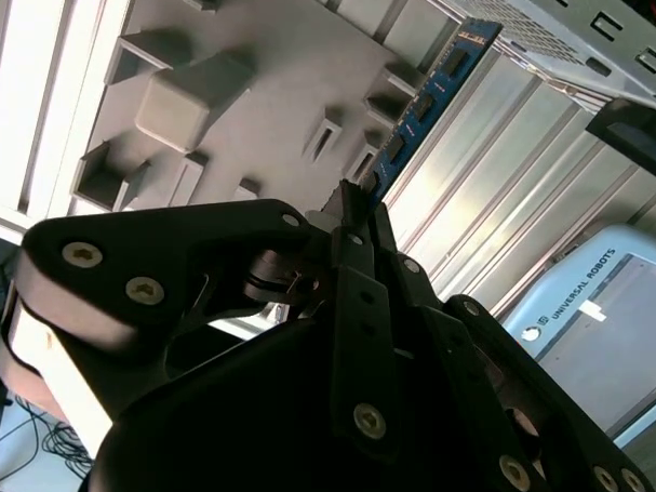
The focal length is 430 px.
Distance of the spot at <206, 390> relative to the spot at <89, 188> in metres? Answer in JSON.
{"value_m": 0.316}
Give the depth of the spot at <75, 15> relative to the camera. (Unit: metres) Answer in JSON.
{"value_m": 0.296}
Pick the farther one: the spot at <89, 188> or the spot at <336, 383>. Answer in JSON.
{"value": "spot at <89, 188>"}
Between the spot at <336, 383> and the spot at <580, 210>, how far is it in metres? Answer in JSON.
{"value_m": 0.373}
Estimate the distance between the camera and the spot at <206, 390>. (Unit: metres) Answer in JSON.
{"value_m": 0.066}
distance from camera to the spot at <36, 65> in metres? Answer in JSON.
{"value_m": 0.313}
what is distance of the spot at <580, 210> to the camera
(Unit: metres) Answer in JSON.
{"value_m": 0.369}
